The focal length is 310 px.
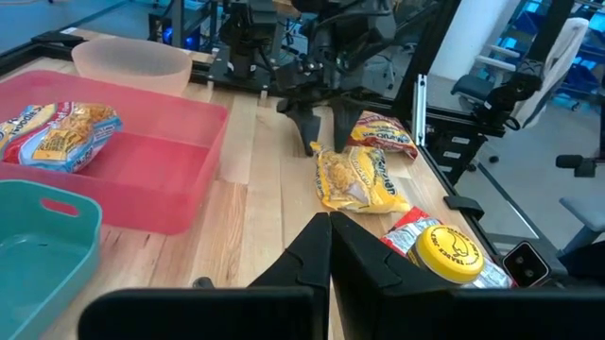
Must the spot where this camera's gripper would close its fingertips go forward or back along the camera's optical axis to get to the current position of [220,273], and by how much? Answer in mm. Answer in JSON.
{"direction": "forward", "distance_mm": 185}

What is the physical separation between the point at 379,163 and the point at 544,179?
284.9cm

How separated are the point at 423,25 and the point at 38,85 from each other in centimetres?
63.6

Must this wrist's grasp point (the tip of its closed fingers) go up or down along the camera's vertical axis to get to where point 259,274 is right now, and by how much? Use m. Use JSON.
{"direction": "down", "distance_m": 0.081}

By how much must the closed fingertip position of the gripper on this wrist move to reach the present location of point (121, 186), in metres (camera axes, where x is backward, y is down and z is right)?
(-0.160, -0.007, -0.172)

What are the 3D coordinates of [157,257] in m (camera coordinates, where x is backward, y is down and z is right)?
(-0.292, 0.081, -0.141)

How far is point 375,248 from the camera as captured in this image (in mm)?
76

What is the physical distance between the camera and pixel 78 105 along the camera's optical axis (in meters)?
0.36

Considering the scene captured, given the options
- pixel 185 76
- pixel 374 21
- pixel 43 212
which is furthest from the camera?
pixel 185 76

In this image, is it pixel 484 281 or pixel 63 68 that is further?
pixel 63 68

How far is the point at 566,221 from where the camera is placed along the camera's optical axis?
2110 mm

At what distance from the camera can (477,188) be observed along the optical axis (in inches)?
88.39

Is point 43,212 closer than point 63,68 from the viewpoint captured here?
Yes

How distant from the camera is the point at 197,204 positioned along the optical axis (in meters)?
0.33

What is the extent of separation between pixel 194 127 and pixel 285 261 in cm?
40.3

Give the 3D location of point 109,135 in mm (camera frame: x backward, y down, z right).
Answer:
(-359, -44, -231)

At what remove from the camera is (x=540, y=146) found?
10.290 feet

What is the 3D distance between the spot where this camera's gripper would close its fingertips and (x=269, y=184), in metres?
0.31

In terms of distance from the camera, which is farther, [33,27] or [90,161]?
[33,27]

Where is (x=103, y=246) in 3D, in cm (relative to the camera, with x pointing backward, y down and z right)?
(-28.8, 7.0, -19.1)

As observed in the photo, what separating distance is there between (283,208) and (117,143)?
245mm

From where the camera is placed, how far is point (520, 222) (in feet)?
6.62

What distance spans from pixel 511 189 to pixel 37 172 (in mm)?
2721

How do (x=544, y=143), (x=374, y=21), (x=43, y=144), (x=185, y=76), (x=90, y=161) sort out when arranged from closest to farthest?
(x=43, y=144) < (x=90, y=161) < (x=374, y=21) < (x=185, y=76) < (x=544, y=143)

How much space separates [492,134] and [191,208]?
731mm

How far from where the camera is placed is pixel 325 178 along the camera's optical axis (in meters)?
0.42

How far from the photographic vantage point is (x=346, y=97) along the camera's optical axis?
41.9cm
